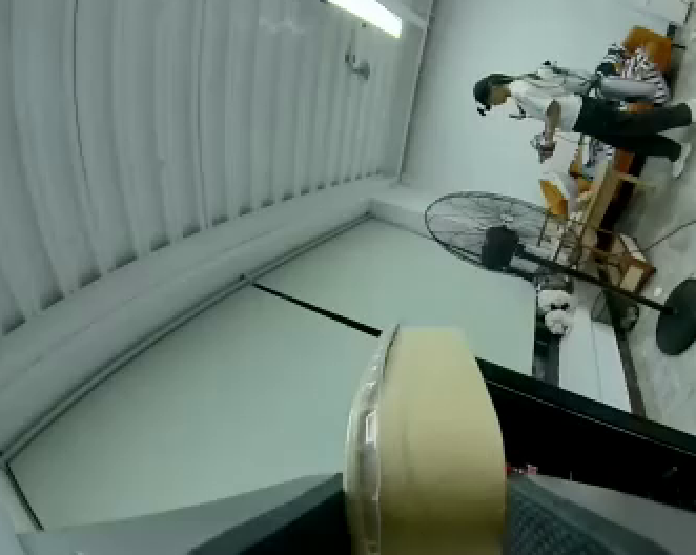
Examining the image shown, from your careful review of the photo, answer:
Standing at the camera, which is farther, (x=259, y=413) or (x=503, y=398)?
(x=259, y=413)

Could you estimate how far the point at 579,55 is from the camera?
2652 millimetres

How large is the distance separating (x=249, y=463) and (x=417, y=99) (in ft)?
14.081

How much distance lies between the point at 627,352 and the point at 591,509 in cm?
231.1

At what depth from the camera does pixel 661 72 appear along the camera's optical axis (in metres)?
1.809

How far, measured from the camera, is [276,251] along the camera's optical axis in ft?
8.535

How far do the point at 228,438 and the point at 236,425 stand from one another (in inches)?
2.74

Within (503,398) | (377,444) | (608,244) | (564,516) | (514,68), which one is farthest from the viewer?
(514,68)

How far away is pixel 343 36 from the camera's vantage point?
2.729 metres

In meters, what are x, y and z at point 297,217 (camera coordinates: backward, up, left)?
(-2.821, 0.517, 0.439)

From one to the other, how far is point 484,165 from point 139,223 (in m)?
3.616

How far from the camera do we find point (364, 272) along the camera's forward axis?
8.364 feet

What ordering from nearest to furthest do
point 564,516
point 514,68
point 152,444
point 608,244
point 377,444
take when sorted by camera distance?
point 564,516, point 377,444, point 152,444, point 608,244, point 514,68

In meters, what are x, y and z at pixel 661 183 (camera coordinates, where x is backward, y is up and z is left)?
(-1.730, 0.859, -2.371)

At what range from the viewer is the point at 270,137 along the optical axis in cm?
256.7

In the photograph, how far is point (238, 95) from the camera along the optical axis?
2151 mm

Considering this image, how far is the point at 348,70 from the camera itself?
299.6cm

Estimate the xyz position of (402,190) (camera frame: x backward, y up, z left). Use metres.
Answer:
(-4.057, 1.137, -0.674)

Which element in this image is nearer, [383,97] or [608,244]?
[608,244]

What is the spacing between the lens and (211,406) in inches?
54.96

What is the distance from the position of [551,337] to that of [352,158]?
2.845m

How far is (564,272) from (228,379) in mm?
1774
